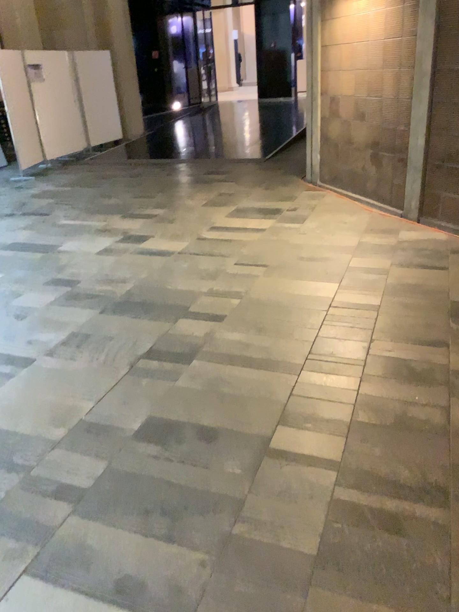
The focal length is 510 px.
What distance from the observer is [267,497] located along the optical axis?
189 centimetres

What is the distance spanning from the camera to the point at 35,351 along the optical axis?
3.05 meters

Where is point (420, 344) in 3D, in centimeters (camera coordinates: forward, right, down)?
(279, 106, 25)

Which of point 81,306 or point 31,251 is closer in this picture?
point 81,306

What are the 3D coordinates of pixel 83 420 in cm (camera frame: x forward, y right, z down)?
(239, -68, 57)

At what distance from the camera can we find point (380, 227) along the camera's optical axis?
15.5 ft

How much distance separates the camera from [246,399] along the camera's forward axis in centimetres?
246

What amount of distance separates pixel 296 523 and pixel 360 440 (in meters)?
0.52

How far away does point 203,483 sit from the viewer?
1.98 m

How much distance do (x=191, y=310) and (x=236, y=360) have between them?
0.71 m

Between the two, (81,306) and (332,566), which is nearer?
(332,566)

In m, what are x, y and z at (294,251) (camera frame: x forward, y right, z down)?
(4.28, 0.55, -0.41)

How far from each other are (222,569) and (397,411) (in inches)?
42.4

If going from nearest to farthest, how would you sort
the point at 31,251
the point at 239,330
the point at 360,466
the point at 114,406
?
the point at 360,466 < the point at 114,406 < the point at 239,330 < the point at 31,251

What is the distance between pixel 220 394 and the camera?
251cm

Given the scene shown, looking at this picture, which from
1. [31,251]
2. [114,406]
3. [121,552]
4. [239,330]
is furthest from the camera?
[31,251]

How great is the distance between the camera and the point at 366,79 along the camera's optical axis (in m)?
4.92

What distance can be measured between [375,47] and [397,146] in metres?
0.92

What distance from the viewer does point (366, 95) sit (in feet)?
16.3

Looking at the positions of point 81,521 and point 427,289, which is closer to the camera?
point 81,521

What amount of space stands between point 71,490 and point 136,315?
59.9 inches

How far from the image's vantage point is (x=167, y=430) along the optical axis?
2287mm

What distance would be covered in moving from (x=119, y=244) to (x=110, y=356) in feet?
6.79
